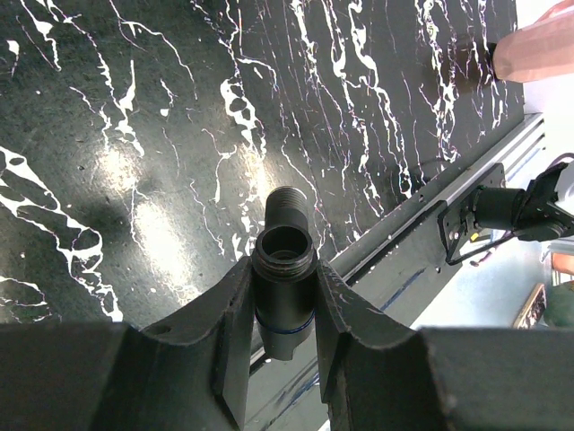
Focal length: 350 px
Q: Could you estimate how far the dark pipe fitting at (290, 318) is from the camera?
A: 13.3 centimeters.
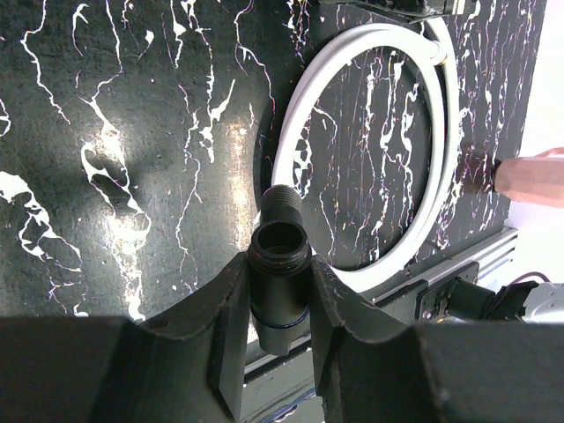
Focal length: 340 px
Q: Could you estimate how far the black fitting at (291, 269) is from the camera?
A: 12.1 centimeters.
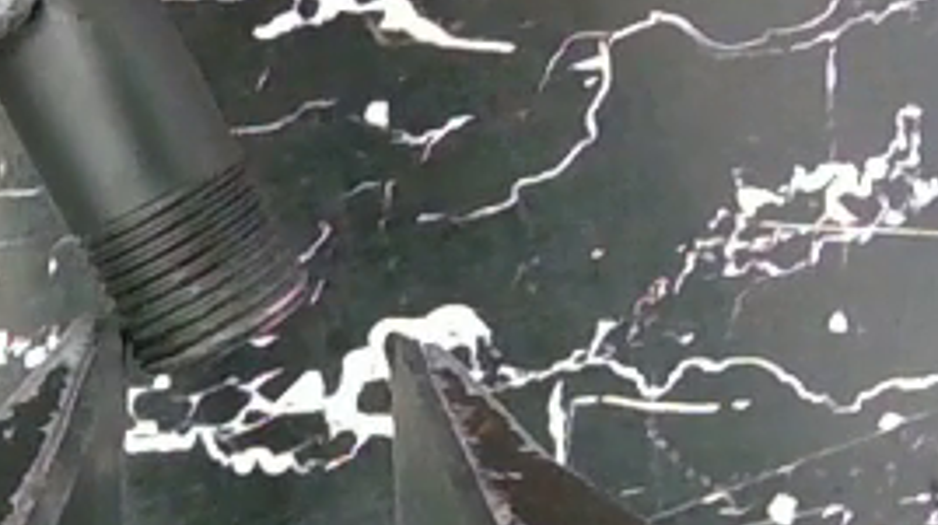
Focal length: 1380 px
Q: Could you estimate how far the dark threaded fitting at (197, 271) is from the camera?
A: 13.8 centimeters.
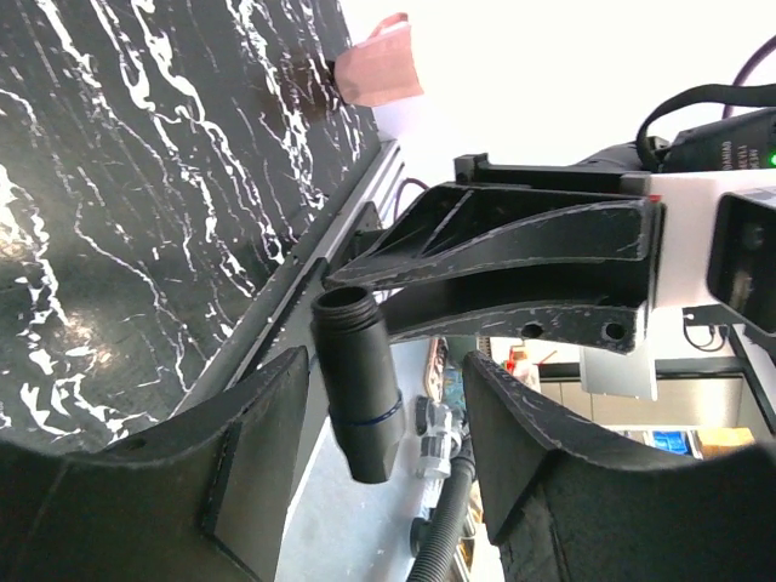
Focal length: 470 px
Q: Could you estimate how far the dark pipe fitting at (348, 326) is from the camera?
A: 14.0 centimeters.
